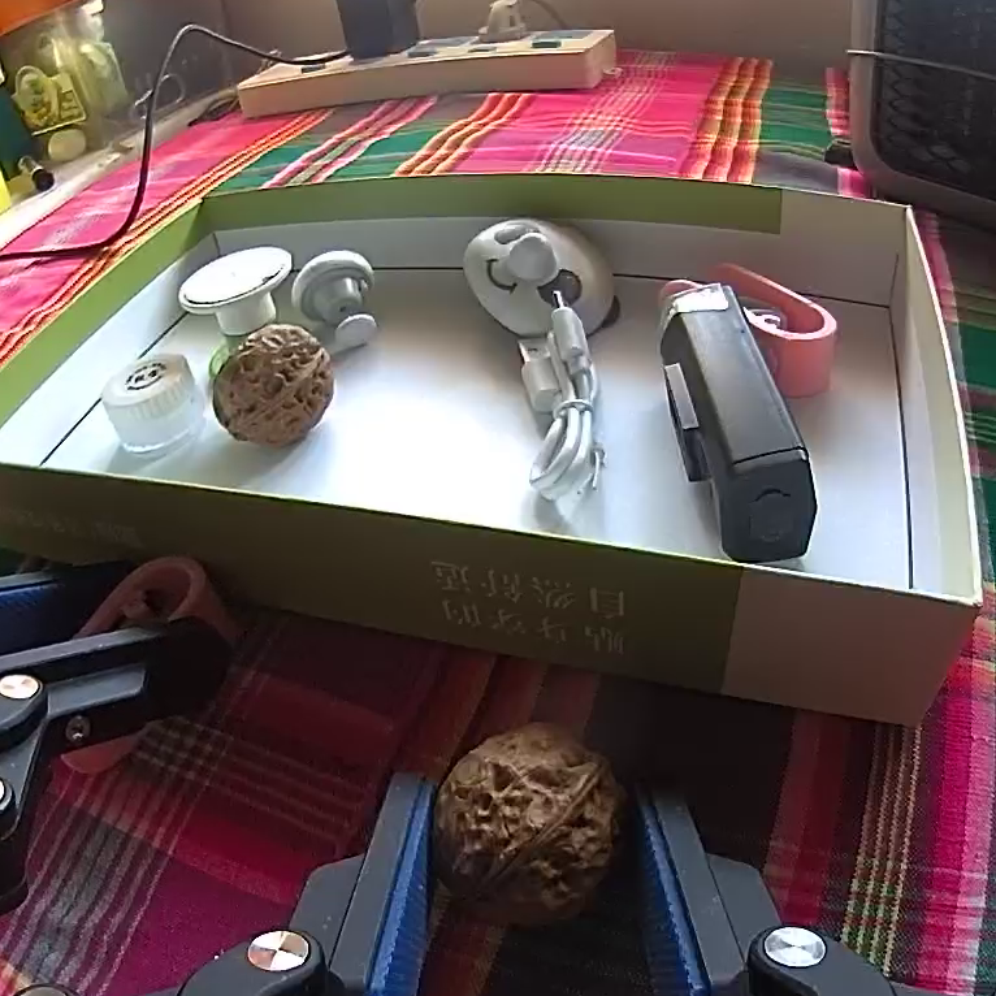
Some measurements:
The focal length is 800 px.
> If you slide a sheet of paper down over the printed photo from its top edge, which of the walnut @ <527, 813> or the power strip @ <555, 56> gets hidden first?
The power strip.
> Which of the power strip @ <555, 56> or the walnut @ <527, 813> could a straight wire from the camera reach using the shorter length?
The walnut.
